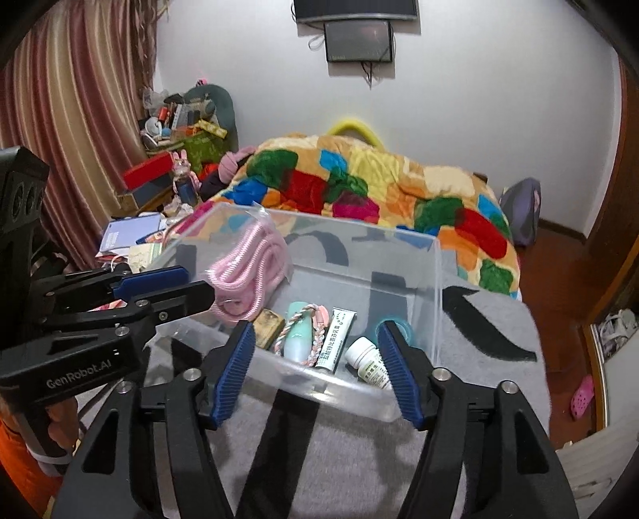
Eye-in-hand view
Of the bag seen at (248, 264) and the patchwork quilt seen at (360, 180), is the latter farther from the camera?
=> yes
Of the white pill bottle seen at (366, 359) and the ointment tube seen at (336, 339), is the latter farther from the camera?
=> yes
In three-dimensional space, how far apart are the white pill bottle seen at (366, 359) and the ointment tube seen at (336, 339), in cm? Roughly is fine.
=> roughly 4 cm
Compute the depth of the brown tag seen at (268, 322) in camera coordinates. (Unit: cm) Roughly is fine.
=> 23 cm.
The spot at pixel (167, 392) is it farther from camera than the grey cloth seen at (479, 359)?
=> no
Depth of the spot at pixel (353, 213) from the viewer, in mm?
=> The spot at pixel (353, 213) sits about 680 mm away.
